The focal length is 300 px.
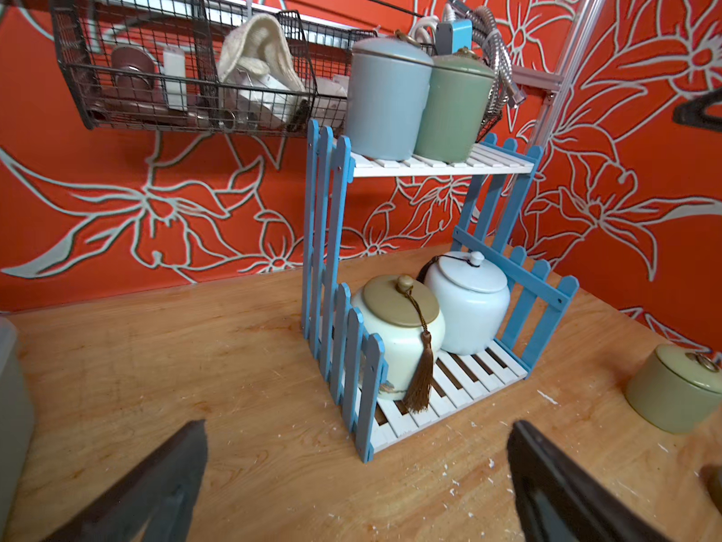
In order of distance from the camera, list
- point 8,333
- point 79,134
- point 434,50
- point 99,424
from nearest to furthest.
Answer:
point 8,333 < point 99,424 < point 79,134 < point 434,50

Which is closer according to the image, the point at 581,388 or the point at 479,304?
the point at 479,304

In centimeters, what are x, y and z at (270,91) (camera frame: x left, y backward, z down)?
(9.5, -31.2, -17.7)

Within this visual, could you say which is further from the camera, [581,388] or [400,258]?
[400,258]

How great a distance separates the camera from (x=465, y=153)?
1.110 feet

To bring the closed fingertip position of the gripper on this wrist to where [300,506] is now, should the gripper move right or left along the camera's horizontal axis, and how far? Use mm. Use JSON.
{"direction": "left", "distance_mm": 56}

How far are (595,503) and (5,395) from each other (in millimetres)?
402

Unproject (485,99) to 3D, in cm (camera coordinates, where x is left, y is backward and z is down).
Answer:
(-12.8, -31.1, -16.5)

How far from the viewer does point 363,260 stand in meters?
0.692

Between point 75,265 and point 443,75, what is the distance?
0.564 m

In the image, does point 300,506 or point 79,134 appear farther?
point 79,134

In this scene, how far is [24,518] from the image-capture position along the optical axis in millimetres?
257

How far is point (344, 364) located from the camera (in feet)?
1.176

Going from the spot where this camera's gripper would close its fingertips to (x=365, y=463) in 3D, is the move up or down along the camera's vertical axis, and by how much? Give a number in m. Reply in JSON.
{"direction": "down", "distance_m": 0.149}

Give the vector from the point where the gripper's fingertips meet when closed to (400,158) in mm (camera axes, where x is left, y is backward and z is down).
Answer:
(-42, -209, -155)

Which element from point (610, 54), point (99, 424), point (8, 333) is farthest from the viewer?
point (610, 54)

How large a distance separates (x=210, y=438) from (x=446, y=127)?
400 millimetres

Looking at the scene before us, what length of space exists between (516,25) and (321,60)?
1.564ft

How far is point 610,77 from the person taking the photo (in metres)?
0.691

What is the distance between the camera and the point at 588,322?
0.618 meters

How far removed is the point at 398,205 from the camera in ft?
2.382

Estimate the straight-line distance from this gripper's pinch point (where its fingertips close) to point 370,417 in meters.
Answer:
0.215

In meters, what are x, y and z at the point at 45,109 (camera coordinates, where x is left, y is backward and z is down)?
(0.389, -0.358, -0.186)

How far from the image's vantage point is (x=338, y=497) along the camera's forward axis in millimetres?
308

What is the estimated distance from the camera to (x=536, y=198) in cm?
87.5

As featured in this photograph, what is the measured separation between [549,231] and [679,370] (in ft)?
1.686

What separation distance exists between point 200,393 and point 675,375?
1.995 ft
